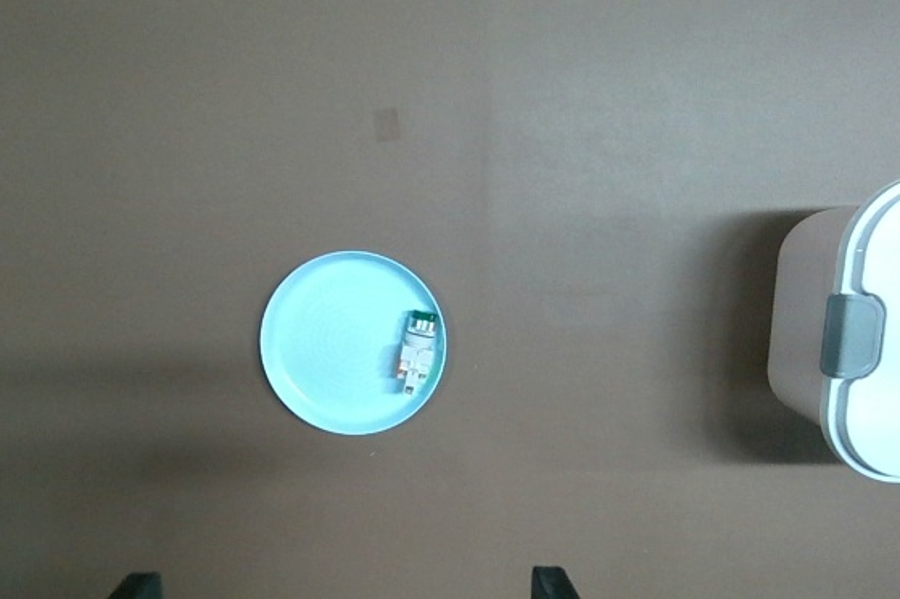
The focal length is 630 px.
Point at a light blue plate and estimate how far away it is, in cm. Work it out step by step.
Location: (337, 316)
Endpoints: (261, 342), (445, 342)
Span in pixels = 445 − 261 = 184 px
Physical span ≈ 18.4 cm
Distance = focal length × physical span ÷ span in pixels = 630 × 18.4 ÷ 184 = 63.0 cm
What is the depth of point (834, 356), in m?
0.47
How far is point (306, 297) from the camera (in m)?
0.63
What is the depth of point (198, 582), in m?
0.69
